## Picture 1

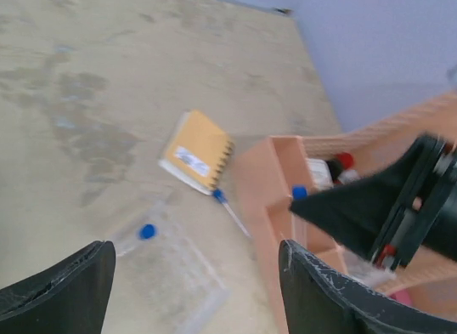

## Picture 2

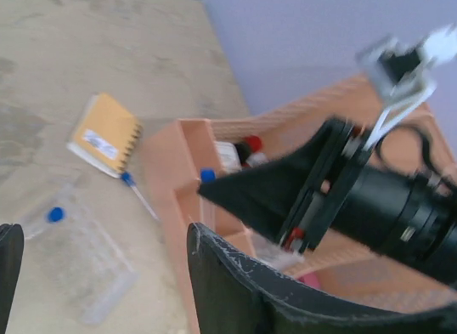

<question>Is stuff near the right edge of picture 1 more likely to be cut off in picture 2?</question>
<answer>no</answer>
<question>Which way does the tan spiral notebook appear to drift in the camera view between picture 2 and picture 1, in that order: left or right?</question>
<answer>right</answer>
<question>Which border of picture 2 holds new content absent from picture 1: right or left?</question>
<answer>right</answer>
